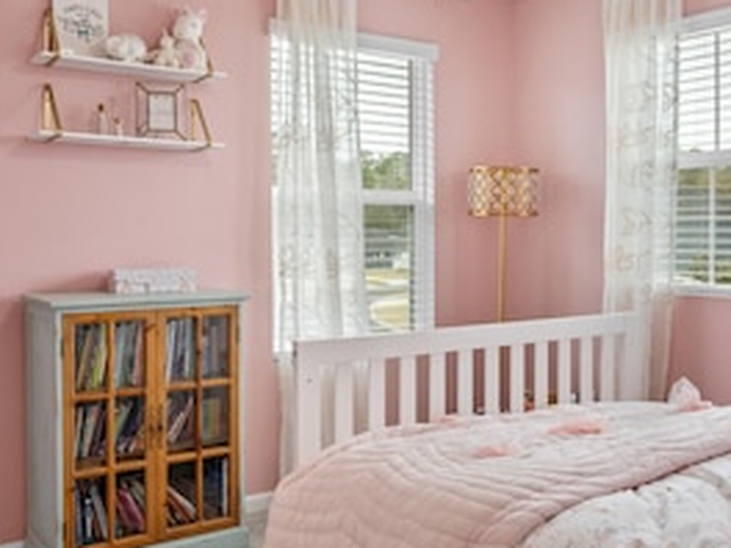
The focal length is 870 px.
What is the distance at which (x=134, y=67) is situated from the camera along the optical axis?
3313mm

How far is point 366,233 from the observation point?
4.17 m

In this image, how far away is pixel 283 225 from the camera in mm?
3778

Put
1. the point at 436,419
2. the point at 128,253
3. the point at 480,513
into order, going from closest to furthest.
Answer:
1. the point at 480,513
2. the point at 436,419
3. the point at 128,253

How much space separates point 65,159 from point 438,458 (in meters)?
1.97

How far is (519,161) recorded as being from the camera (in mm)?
4572

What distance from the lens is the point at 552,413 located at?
2.74 metres

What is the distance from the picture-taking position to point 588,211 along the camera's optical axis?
418cm

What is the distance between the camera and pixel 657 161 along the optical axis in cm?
367

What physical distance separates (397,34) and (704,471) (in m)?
2.72

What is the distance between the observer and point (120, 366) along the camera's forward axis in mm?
3148

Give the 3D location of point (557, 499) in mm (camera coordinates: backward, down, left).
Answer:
(-1829, 470, -406)

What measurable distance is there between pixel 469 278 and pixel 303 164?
120 centimetres

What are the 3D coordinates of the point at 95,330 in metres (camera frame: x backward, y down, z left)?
(-3.09, 0.19, 0.94)

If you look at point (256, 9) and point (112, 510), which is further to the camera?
point (256, 9)

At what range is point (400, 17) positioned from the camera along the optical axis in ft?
13.6

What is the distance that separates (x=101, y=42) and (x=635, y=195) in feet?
7.55

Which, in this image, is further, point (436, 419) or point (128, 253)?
point (128, 253)

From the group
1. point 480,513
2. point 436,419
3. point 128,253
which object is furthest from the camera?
point 128,253

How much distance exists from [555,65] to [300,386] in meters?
2.46

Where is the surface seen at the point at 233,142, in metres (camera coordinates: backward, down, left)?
(-3.71, -0.57, 0.56)

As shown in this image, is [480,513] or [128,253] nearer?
[480,513]

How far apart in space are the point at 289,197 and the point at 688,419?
6.37ft
